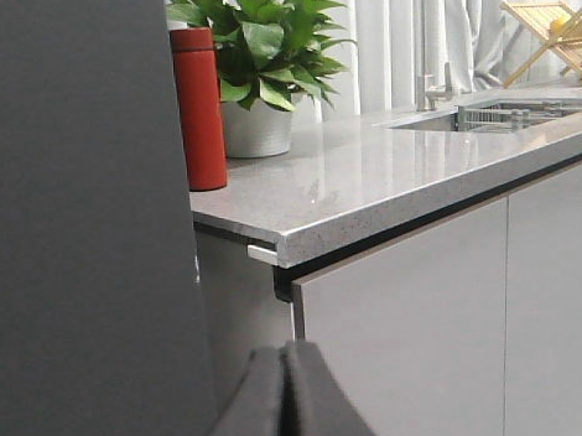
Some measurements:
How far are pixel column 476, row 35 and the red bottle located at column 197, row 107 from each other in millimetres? ~1600 millimetres
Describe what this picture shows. A kitchen counter with a speckled stone top holds a red cylinder, a leafy plant in a white pot, and a sink with a faucet, above pale cabinet fronts and beside a dark grey panel.
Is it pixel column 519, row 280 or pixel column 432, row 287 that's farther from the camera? I think pixel column 519, row 280.
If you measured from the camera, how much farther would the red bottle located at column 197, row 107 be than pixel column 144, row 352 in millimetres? 367 millimetres, approximately.
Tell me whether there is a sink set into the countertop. Yes, there is.
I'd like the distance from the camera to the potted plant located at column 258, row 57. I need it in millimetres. 1046 millimetres from the camera.
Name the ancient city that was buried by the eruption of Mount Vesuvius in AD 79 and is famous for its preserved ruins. Pompeii
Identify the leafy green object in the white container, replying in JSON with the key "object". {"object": "potted plant"}
